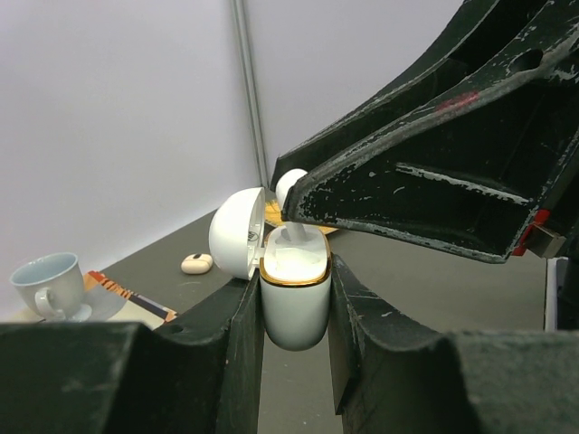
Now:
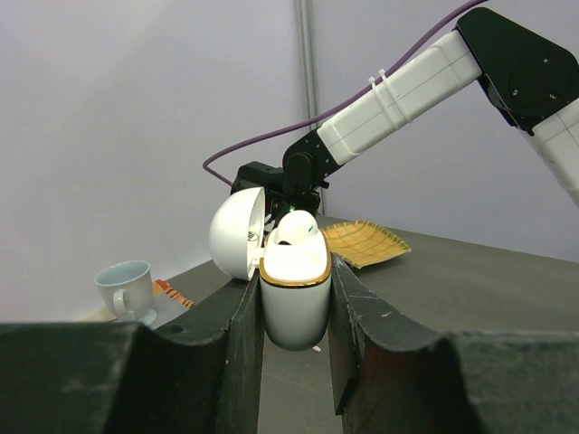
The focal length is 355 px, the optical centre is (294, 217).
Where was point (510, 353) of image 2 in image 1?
on the gripper
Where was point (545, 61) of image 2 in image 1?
moved
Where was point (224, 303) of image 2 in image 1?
on the gripper
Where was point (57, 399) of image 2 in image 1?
on the gripper
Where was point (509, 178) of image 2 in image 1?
hidden
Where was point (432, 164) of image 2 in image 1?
hidden
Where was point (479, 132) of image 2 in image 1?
hidden
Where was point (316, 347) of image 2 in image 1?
hidden
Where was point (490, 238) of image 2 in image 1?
hidden
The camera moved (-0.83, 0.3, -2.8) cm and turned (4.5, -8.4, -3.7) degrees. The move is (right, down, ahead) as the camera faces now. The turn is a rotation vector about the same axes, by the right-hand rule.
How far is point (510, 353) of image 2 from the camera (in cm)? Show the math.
In image 1: it moves with the camera, so can't triangulate
Estimated depth ≈ 3.3 cm
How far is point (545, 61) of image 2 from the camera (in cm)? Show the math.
In image 1: it moved, so can't triangulate
Estimated depth ≈ 32.1 cm
